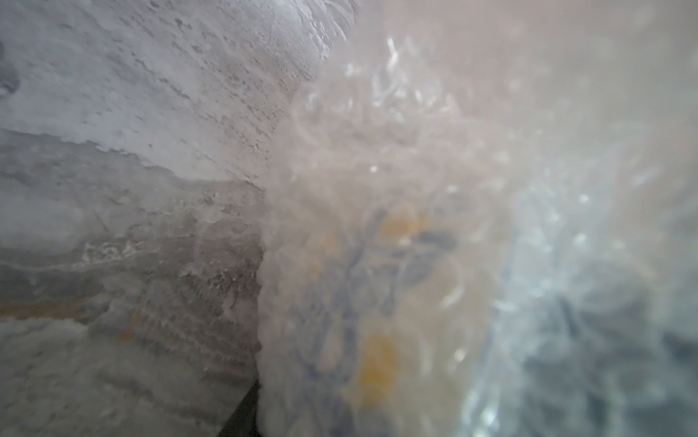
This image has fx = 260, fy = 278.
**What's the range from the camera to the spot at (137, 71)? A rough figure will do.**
9 cm

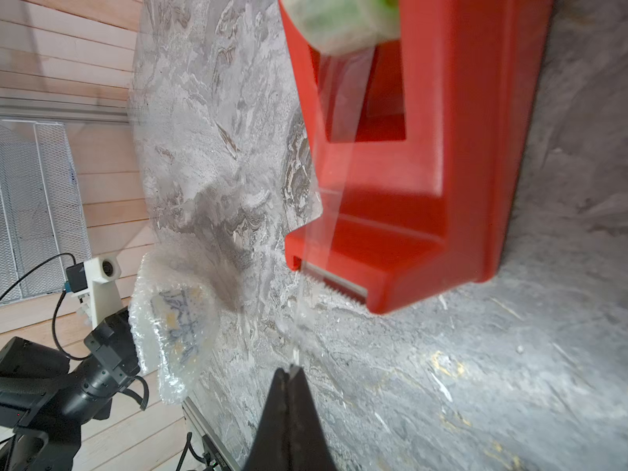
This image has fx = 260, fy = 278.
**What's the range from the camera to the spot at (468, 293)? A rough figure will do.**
12 cm

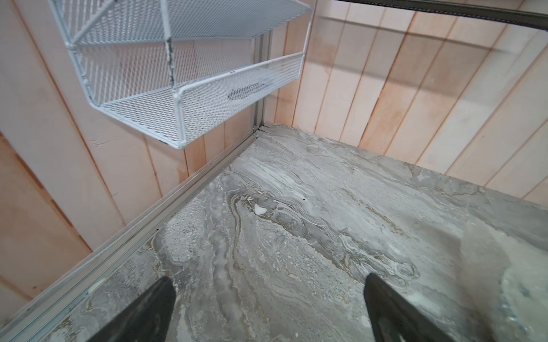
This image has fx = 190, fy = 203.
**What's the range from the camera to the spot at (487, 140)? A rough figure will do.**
38 cm

